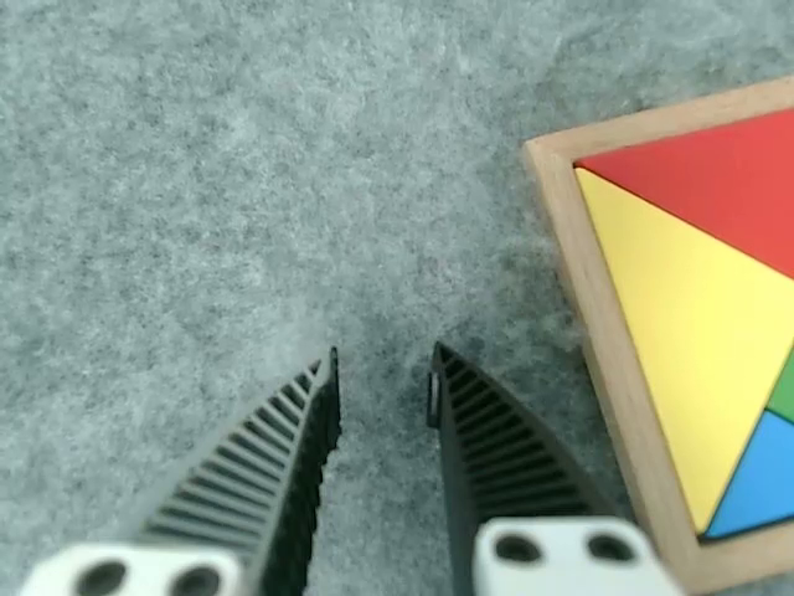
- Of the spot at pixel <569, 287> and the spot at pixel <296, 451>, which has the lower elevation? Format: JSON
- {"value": "spot at pixel <569, 287>"}
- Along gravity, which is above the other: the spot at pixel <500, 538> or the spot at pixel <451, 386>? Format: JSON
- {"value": "spot at pixel <500, 538>"}
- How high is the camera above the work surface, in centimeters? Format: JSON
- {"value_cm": 15.2}
